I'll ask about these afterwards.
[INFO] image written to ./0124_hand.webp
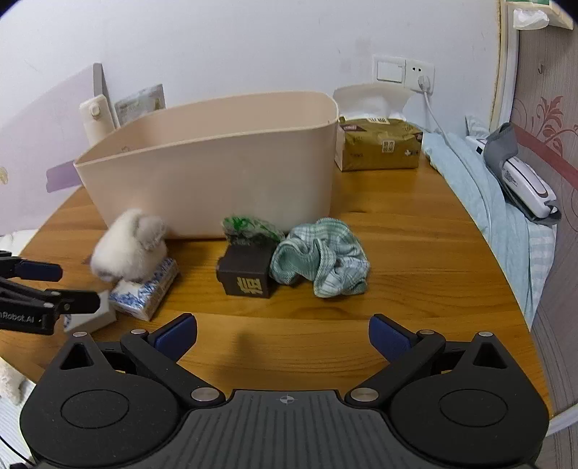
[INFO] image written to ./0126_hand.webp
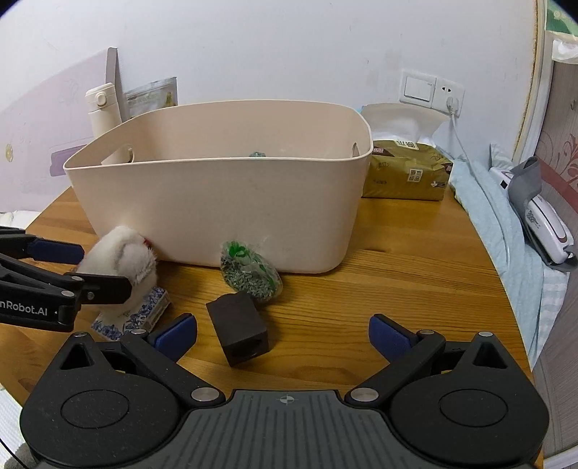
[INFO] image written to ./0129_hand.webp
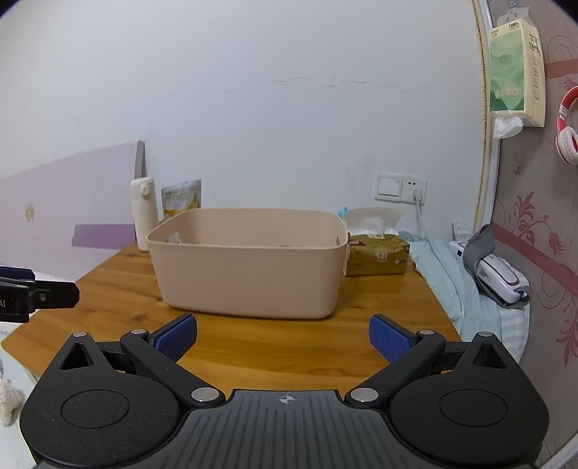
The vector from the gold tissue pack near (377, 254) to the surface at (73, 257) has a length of 1.152 m.
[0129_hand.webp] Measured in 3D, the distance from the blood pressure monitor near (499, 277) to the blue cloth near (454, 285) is 0.137 m.
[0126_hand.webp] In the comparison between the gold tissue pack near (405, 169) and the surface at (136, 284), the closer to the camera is the surface at (136, 284).
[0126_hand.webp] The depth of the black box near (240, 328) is 0.174 m.
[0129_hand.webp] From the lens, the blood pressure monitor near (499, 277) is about 0.485 m away.
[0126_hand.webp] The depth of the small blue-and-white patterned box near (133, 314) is 0.186 m.
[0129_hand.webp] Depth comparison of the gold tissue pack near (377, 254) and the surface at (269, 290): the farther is the gold tissue pack near (377, 254).
